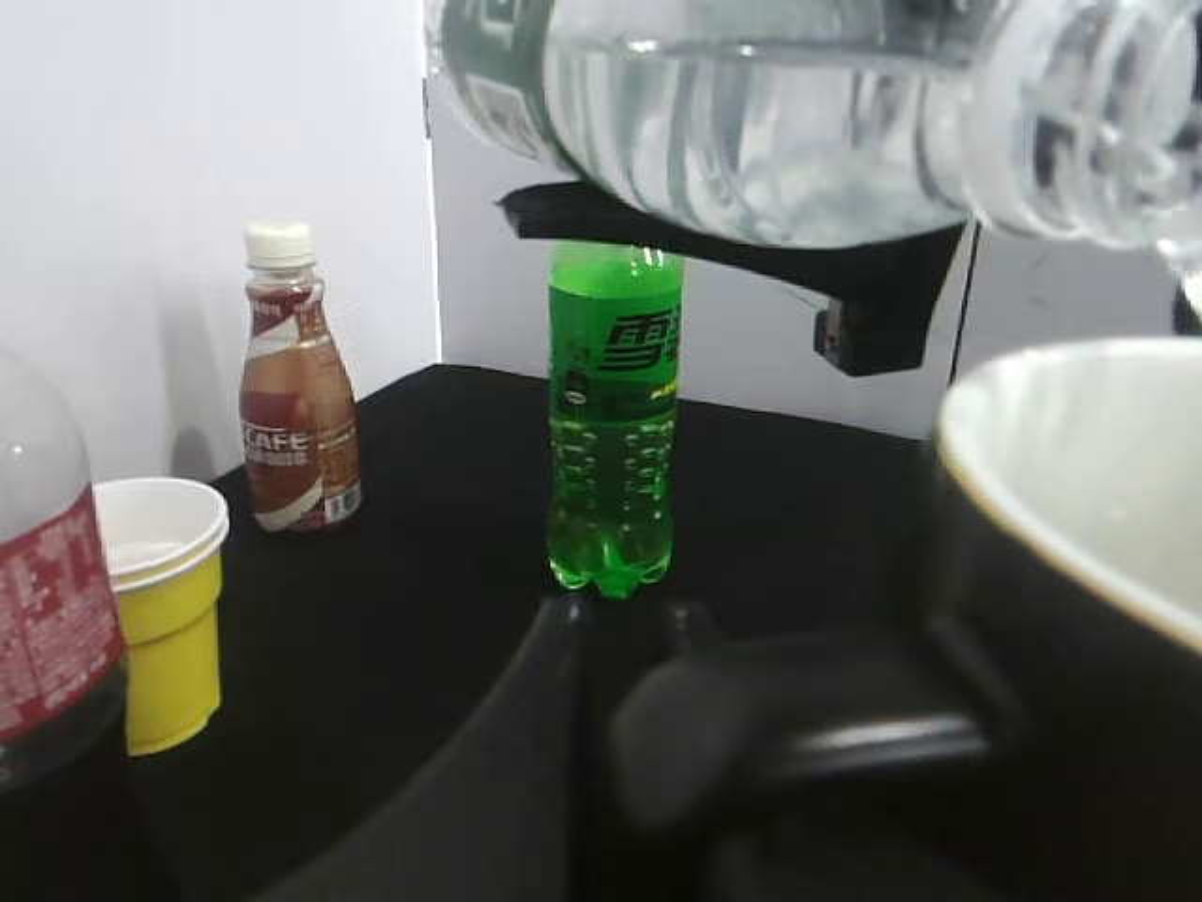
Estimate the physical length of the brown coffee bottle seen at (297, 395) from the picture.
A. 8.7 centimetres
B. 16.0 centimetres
B
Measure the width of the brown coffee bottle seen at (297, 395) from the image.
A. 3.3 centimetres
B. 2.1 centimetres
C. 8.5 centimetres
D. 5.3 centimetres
D
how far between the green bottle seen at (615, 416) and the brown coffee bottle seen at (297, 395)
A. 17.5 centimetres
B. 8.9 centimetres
A
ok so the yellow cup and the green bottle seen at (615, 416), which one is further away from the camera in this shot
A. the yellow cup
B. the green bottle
B
